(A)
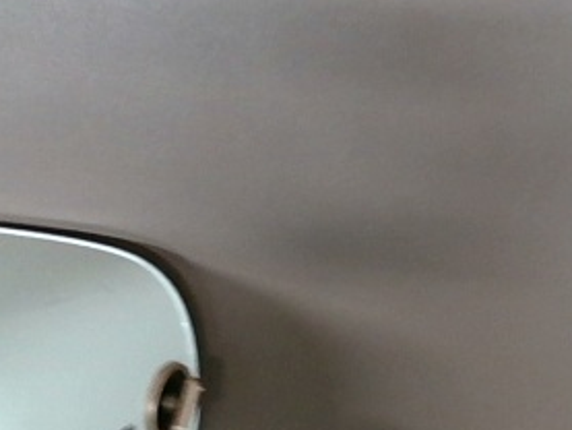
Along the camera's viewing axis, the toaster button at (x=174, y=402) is 0.398 m out.
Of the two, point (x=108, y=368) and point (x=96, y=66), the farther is point (x=96, y=66).
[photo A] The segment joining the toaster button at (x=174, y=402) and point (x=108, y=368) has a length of 0.050 m.
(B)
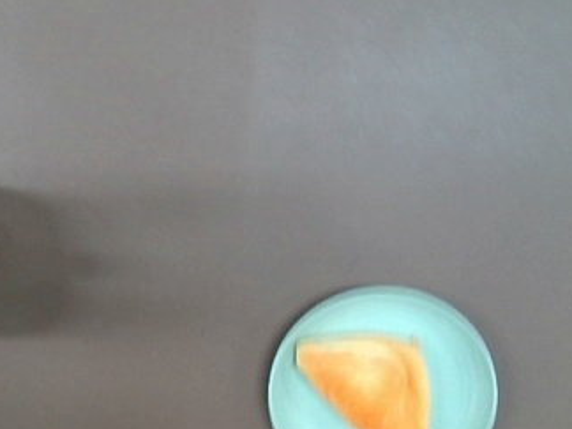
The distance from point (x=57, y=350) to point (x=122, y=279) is 0.099 m.
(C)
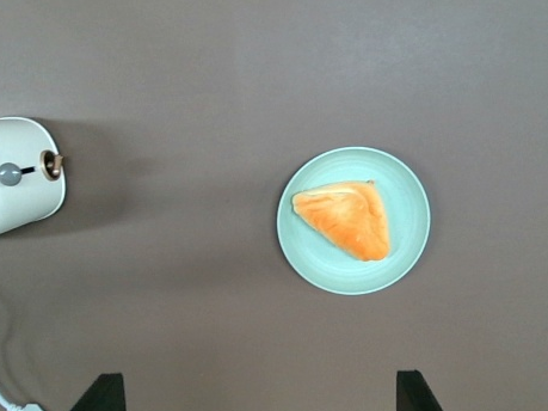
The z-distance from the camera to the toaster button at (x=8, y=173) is 0.489 m.
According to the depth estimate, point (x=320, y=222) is 0.587 m from the camera.
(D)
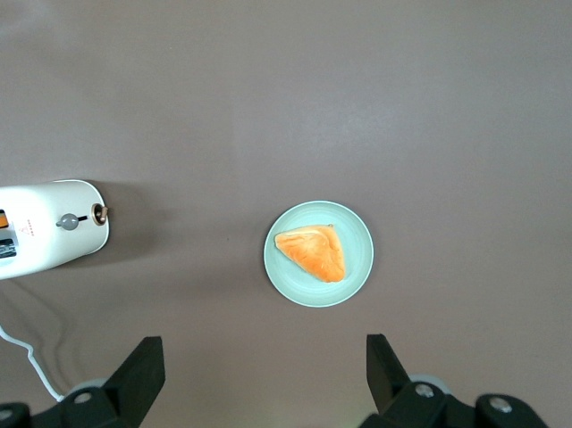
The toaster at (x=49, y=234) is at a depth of 0.479 m.
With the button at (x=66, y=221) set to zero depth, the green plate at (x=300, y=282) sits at 0.154 m.
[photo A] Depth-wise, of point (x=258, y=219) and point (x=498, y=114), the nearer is point (x=498, y=114).
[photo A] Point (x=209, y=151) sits 0.408 m from the camera.
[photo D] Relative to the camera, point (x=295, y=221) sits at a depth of 0.629 m.
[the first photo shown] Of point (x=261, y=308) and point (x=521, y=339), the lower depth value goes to point (x=521, y=339).
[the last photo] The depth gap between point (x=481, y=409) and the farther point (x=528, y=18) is 0.510 m.
